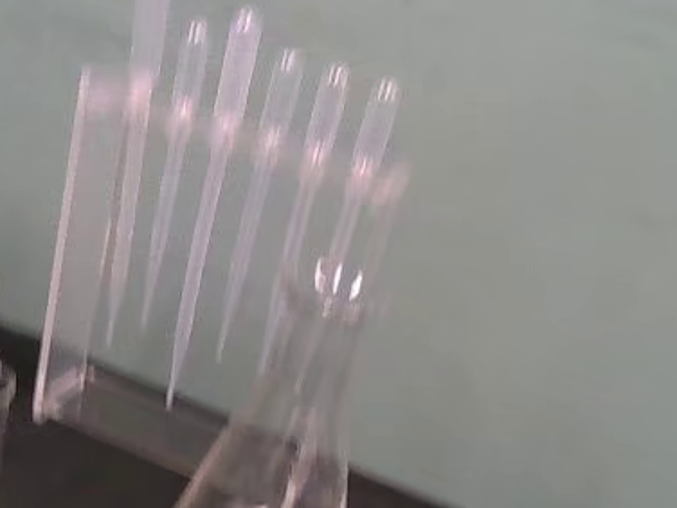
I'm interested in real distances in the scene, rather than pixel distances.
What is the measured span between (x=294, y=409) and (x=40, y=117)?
0.547 meters

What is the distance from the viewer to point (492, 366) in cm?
65.2

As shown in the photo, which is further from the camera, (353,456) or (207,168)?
(353,456)

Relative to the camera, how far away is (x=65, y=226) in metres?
0.350

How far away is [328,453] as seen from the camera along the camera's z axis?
11.80 inches

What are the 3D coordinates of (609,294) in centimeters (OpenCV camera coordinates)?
(22.7, 3.5, 61.2)

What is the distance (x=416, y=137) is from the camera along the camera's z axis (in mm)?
622

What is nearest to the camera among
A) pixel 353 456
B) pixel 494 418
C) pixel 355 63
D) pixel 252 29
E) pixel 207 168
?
pixel 252 29

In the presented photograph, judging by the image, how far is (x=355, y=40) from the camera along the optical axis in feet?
2.021

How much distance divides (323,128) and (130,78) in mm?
101

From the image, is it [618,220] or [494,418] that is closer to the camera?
[618,220]

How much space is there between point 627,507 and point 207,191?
516 mm

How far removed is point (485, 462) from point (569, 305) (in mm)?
173

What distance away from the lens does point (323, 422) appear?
29.2 cm

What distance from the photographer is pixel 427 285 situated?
2.131ft

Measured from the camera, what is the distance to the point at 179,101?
13.67 inches

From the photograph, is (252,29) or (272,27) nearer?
(252,29)

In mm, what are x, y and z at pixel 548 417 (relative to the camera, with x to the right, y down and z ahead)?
(190, 149, 650)

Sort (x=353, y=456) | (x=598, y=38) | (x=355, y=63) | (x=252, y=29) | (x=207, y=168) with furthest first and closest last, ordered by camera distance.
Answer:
1. (x=353, y=456)
2. (x=355, y=63)
3. (x=598, y=38)
4. (x=207, y=168)
5. (x=252, y=29)

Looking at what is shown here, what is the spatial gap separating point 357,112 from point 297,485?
0.396 m

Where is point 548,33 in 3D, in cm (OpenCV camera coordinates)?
(16.2, -17.1, 57.8)

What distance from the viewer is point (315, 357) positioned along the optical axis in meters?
0.276

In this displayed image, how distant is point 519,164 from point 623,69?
0.103 metres
